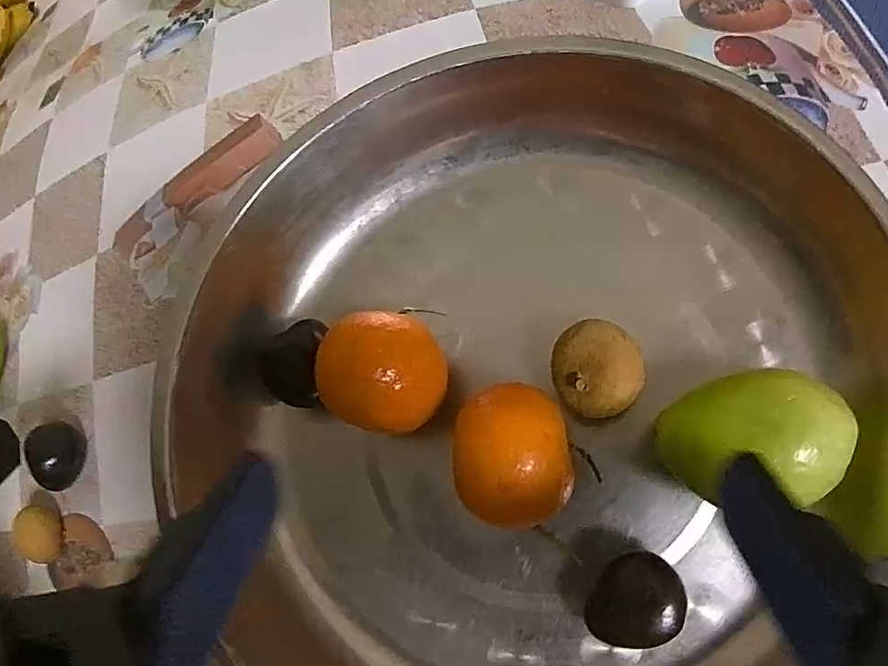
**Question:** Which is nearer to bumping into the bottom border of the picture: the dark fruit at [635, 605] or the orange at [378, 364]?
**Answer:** the dark fruit

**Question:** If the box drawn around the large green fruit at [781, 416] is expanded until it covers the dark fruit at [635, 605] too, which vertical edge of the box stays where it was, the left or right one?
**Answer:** right

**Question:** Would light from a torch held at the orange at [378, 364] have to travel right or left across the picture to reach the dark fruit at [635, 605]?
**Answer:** right

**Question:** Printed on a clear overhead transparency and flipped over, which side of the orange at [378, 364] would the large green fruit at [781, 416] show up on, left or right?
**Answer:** left

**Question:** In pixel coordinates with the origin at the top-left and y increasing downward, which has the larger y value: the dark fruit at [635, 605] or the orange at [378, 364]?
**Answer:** the dark fruit

